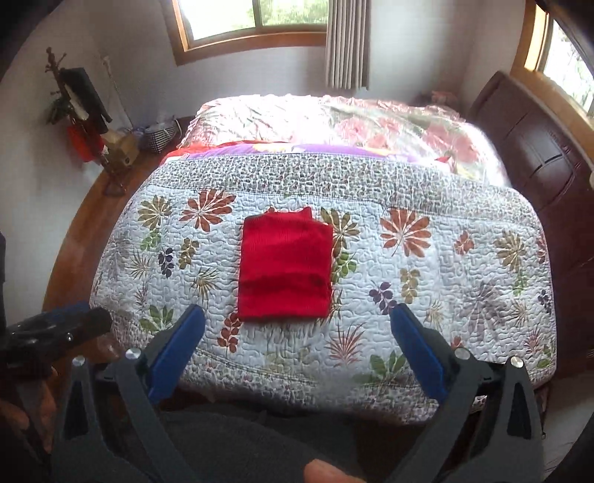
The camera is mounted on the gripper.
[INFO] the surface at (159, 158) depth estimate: 187.5 centimeters
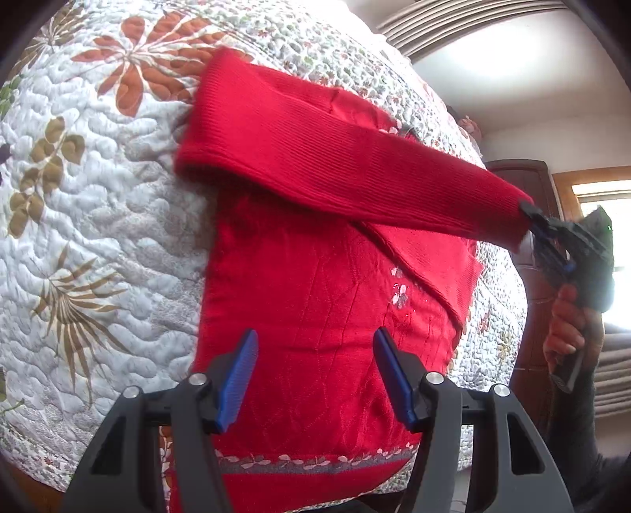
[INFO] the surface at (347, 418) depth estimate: 22.9 centimeters
